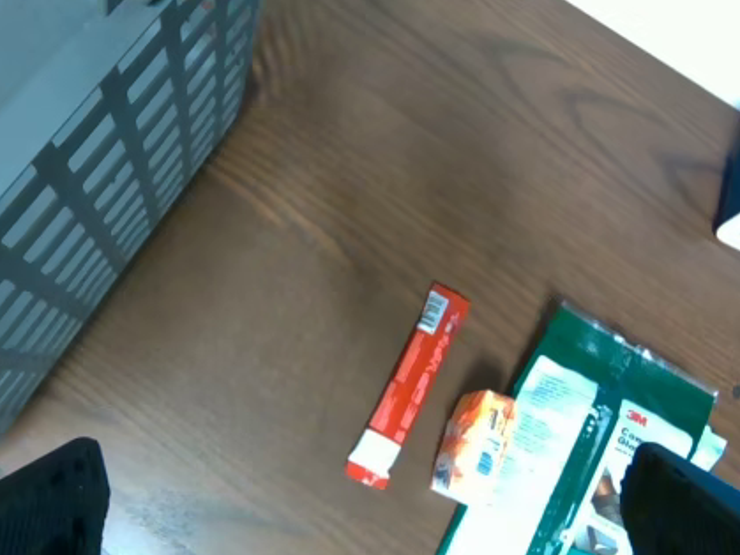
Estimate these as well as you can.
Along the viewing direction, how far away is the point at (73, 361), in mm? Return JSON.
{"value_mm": 395}

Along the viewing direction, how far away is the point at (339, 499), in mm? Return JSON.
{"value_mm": 406}

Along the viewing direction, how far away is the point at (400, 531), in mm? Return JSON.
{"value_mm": 408}

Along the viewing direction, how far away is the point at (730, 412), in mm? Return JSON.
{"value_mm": 480}

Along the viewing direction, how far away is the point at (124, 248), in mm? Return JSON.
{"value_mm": 349}

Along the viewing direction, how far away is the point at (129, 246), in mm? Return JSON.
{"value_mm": 361}

